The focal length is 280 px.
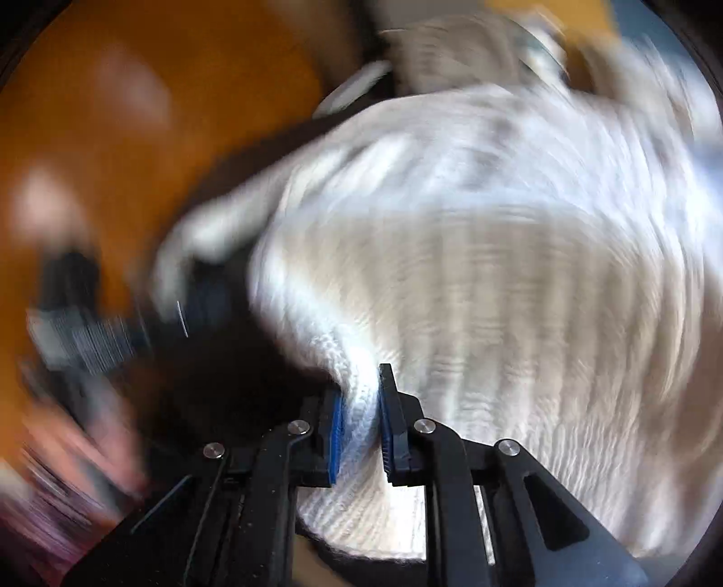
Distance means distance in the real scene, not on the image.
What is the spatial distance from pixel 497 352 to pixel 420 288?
0.044 metres

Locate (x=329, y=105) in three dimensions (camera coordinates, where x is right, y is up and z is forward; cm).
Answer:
(-6.6, 46.3, 53.0)

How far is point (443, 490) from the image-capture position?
49mm

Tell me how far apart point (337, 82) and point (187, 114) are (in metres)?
0.726

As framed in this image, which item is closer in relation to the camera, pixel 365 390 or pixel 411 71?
pixel 365 390

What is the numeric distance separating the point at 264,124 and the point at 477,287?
121.3 centimetres

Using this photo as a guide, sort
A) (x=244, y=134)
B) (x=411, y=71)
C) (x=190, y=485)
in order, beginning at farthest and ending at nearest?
(x=244, y=134)
(x=411, y=71)
(x=190, y=485)

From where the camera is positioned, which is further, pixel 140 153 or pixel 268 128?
pixel 268 128

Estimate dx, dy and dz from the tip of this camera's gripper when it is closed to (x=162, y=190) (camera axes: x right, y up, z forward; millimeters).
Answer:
(-663, 416, 588)

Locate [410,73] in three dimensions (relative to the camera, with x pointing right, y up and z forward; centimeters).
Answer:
(14.6, 63.4, 56.3)

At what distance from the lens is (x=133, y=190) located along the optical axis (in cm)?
63.4

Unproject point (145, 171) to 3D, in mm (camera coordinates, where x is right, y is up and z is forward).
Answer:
(-713, 441, 652)

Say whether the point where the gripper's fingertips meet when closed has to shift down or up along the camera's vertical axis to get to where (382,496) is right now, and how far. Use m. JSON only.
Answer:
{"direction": "down", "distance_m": 0.039}

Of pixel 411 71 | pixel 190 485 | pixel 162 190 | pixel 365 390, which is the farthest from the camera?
pixel 162 190

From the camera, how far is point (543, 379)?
0.317 feet

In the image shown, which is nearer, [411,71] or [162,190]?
[411,71]

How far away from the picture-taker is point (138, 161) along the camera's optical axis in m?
0.617

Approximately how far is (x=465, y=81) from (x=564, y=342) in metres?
0.732

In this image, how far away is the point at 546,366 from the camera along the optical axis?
0.097 meters

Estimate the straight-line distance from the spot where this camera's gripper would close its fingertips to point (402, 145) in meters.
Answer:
0.166

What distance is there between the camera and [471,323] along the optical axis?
0.363 ft

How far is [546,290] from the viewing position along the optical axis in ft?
0.316

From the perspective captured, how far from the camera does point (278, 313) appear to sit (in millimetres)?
123

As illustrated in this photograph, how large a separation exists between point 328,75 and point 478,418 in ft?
4.835

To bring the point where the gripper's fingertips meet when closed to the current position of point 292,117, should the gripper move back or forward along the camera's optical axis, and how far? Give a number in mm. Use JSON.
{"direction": "forward", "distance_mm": 922}

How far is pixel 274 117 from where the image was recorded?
98.1cm
